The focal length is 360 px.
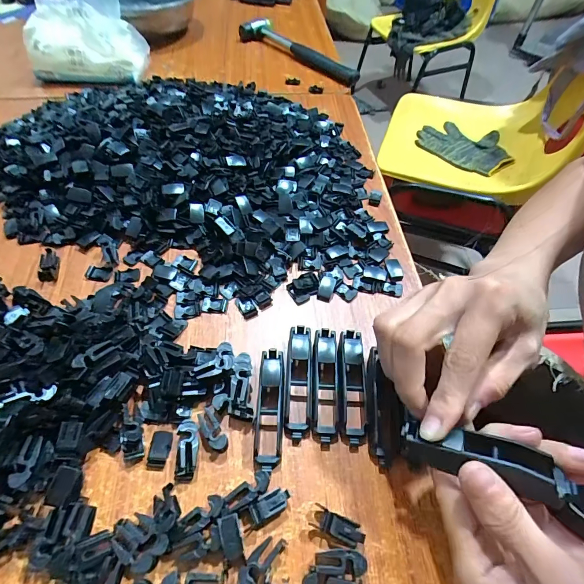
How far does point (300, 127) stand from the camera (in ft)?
1.319

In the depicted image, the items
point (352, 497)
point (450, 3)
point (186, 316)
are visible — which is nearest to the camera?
point (352, 497)

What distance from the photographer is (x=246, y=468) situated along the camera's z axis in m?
0.225

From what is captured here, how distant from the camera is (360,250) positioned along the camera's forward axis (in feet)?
1.051

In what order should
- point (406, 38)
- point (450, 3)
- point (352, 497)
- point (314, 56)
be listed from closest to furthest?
1. point (352, 497)
2. point (314, 56)
3. point (406, 38)
4. point (450, 3)

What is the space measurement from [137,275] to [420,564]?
27.5 centimetres

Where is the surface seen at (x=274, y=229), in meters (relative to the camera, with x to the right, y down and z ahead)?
(-0.016, -0.057, 0.319)

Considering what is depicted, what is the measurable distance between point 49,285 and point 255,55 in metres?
0.455

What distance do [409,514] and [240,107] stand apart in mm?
401

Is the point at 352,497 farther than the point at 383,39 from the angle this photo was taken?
No

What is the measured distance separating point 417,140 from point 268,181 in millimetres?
586

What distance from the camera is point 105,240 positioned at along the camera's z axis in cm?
30.8

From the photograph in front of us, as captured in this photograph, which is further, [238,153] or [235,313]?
[238,153]

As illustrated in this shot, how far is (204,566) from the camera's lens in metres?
0.197

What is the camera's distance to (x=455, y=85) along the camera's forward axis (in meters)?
1.681

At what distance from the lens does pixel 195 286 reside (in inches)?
11.53

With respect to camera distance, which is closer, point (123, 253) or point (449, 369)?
point (449, 369)

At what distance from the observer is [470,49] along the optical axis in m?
1.573

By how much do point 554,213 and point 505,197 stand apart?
0.410 metres

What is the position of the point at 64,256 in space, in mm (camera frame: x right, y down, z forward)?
(-199, -32, 315)

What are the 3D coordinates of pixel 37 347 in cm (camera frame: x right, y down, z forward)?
(-16.8, 3.6, 24.0)

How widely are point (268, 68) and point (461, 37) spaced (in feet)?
4.903

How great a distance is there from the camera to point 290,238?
1.050ft
